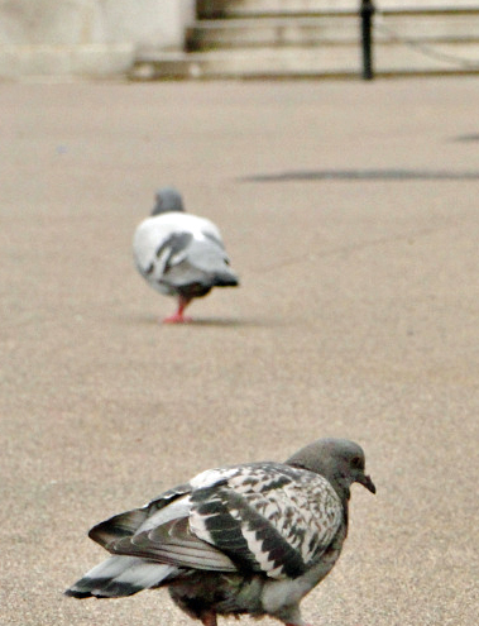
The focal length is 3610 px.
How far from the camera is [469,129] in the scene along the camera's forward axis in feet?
112

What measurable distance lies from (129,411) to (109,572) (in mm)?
5522

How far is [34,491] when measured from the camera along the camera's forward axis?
32.4 feet

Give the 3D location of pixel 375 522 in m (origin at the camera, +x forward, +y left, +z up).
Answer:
(9.37, -0.35, -0.54)

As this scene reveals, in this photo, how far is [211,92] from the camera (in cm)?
4468

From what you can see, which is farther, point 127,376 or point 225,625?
point 127,376

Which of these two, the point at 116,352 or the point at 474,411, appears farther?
the point at 116,352

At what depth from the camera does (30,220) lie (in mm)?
21968

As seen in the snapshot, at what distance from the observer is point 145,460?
1056cm

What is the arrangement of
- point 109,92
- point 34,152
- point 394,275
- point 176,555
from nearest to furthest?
point 176,555 → point 394,275 → point 34,152 → point 109,92

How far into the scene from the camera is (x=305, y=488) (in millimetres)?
6872

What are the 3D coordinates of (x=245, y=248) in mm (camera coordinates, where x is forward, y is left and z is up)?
(19405, -34, 347)

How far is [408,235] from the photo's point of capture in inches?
798

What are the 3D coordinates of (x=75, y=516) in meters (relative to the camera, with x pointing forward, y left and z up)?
(9.35, 0.43, -0.53)

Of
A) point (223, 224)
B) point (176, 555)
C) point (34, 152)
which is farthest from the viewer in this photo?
point (34, 152)

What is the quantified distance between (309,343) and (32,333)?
1201 millimetres

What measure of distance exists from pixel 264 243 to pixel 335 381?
6.92 m

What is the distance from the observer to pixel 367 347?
14078mm

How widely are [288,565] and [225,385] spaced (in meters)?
6.09

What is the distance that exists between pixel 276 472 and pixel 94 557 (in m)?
1.91

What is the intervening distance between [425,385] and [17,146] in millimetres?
19471

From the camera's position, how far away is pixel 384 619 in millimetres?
7795

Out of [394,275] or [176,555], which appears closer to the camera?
[176,555]
